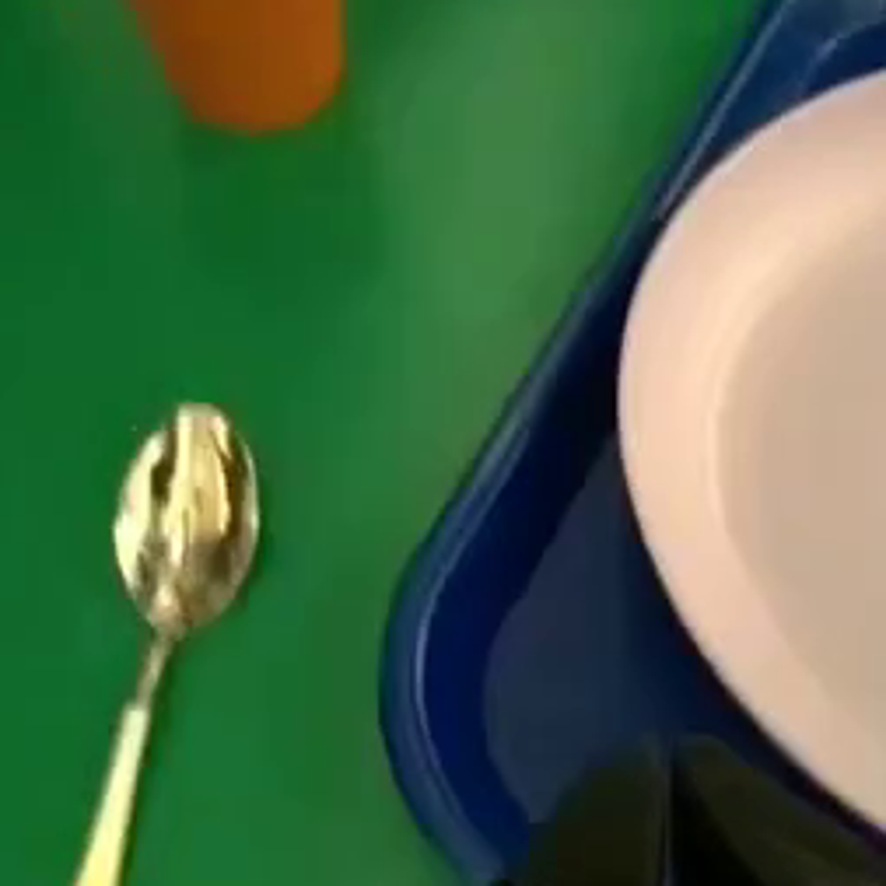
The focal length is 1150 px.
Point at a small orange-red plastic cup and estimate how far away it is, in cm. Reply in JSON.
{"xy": [246, 36], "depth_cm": 32.4}
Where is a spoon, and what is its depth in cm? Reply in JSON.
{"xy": [183, 527], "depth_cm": 26.8}
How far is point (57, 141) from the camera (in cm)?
34.6
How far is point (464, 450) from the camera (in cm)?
29.9
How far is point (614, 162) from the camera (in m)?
0.34
